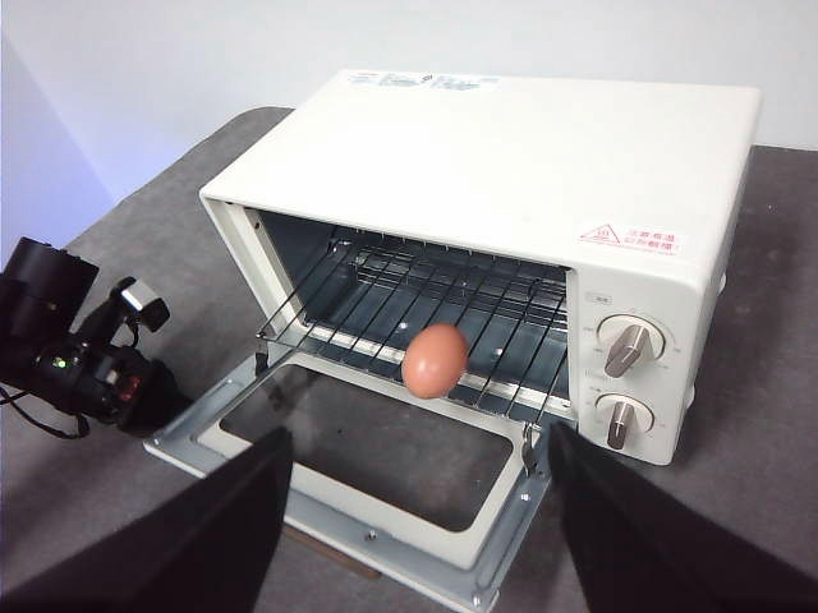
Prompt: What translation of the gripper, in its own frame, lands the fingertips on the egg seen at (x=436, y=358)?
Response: right 1.2 centimeters, down 10.8 centimeters, forward 25.7 centimeters

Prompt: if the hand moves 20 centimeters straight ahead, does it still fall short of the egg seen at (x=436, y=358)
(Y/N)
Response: Y

